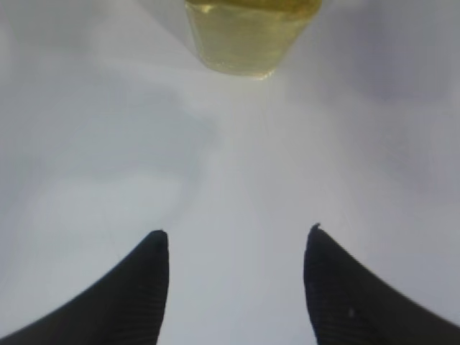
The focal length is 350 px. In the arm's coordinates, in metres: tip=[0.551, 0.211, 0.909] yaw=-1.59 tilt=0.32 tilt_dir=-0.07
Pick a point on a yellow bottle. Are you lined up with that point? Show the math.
Yellow bottle: pixel (243, 36)
Spot straight below the gripper: (230, 195)
Gap right in the picture ≈ 0.004 m
Gap up in the picture ≈ 0.088 m
Picture right, in the arm's axes = (cos(yaw), sin(yaw)) = (cos(-1.59), sin(-1.59)) = (-0.019, -1.000)
Picture up, in the arm's axes = (-sin(yaw), cos(yaw)) = (1.000, -0.019)
Move = gap right * picture right + gap up * picture up = 0.004 * (-0.019, -1.000) + 0.088 * (1.000, -0.019) = (0.088, -0.006) m
New position = tip + move = (0.551, 0.211) + (0.088, -0.006) = (0.639, 0.205) m
Distance to move = sqrt(0.088^2 + (-0.006)^2) = 0.088 m
Lined up (within 0.02 m)? 0.088 >= 0.02, so no
